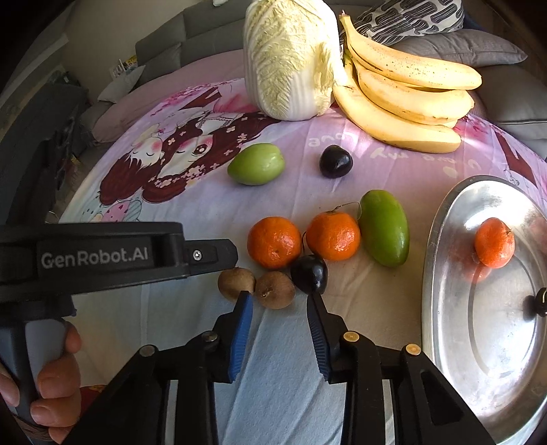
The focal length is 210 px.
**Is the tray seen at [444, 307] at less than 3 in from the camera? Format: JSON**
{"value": false}

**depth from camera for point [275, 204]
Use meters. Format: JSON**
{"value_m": 0.179}

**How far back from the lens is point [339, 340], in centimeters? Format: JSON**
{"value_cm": 7.5}

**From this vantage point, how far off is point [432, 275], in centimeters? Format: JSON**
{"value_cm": 9.6}

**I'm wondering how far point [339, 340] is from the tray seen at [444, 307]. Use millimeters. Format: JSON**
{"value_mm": 99}

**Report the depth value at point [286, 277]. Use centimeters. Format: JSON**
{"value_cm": 13.3}

